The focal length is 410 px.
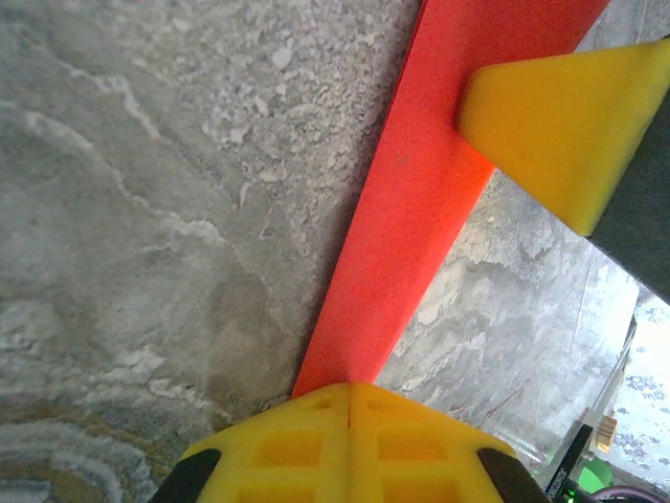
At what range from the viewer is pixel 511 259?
15.1 centimetres

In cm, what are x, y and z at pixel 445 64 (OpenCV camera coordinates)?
(2.2, -3.9, 8.6)

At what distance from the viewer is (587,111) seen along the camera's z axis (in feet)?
0.232

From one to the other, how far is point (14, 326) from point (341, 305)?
0.173 feet

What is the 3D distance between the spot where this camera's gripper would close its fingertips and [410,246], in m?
0.039

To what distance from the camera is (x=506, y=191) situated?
132mm

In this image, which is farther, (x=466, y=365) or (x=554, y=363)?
(x=554, y=363)

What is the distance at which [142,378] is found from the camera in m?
0.058

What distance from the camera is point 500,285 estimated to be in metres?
0.151

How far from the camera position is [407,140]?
3.35 inches

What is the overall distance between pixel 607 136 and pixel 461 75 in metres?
0.034

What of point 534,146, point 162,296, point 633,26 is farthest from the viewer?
point 633,26

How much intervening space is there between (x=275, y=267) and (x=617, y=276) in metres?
0.356

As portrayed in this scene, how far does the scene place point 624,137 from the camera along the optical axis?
0.068 meters

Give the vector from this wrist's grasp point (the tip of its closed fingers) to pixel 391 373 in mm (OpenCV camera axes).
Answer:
(12, -3, 16)

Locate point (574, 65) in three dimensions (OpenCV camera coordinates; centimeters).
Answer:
(4.1, -3.3, 7.2)

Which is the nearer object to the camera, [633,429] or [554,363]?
[554,363]

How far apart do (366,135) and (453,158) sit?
2.9 centimetres

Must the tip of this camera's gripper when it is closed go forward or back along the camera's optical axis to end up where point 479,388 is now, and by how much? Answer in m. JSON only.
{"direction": "forward", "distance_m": 0.071}

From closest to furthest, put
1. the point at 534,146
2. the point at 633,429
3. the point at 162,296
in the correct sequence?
the point at 162,296 → the point at 534,146 → the point at 633,429

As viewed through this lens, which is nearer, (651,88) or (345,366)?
(651,88)

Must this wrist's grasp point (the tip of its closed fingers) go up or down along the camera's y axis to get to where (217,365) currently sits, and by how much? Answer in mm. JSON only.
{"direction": "up", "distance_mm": 17}

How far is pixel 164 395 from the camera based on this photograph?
6.1cm

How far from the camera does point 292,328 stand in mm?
78

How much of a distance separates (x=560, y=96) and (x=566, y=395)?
12.10 inches

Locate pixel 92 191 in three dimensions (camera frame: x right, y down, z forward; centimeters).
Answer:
(-2.9, -0.7, 4.8)

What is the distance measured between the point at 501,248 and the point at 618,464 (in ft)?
2.449
